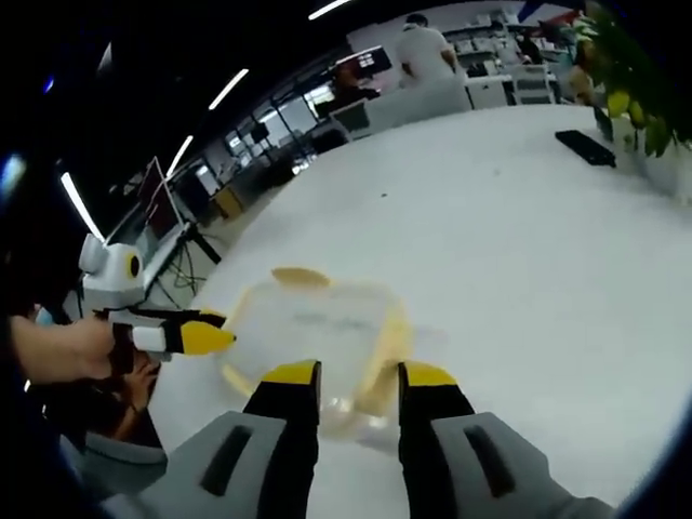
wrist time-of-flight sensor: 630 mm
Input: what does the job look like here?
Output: It looks like handheld grippers are being used to handle a clear item with yellowish edges.
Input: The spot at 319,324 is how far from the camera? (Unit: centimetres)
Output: 25.4 cm.
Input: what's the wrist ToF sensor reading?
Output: 630 mm
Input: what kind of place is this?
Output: It's an indoor office or lab space with a large white table.
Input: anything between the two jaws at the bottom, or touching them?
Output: Possibly the clear, yellow-edged item
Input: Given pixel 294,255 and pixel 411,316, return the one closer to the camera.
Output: Pixel 411,316.
